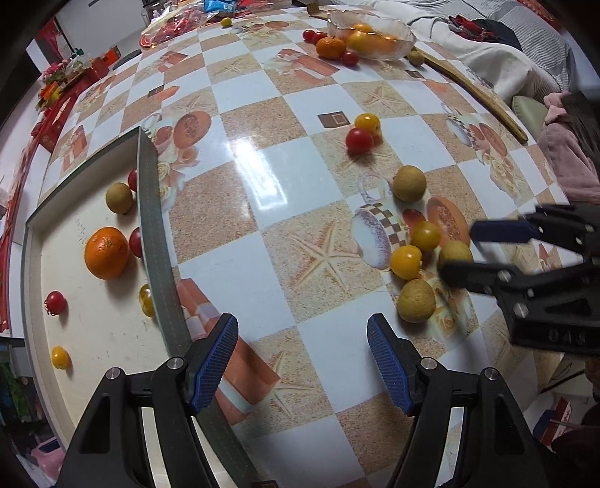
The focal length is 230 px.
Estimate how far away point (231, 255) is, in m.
0.150
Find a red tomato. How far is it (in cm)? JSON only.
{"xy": [359, 139], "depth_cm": 15.6}
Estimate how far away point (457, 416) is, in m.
0.119
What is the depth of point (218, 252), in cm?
15.1
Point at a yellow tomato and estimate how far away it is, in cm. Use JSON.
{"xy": [405, 261], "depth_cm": 13.2}
